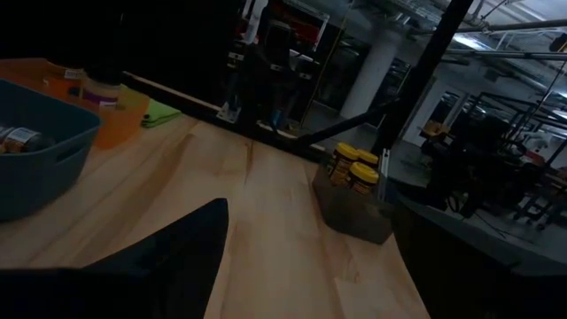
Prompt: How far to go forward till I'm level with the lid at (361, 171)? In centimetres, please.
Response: Around 35.2 centimetres to go.

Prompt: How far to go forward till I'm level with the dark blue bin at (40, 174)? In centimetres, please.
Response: Around 14.5 centimetres to go.

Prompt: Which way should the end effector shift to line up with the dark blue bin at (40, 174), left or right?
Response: The dark blue bin at (40, 174)? left.

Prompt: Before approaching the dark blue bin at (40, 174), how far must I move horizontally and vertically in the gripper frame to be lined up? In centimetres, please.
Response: Move the gripper 23.7 centimetres to the left and 4.4 centimetres down.

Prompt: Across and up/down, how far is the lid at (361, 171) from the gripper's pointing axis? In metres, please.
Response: The sideways and vertical offset from the gripper's axis to the lid at (361, 171) is 0.115 metres to the right and 0.123 metres down.

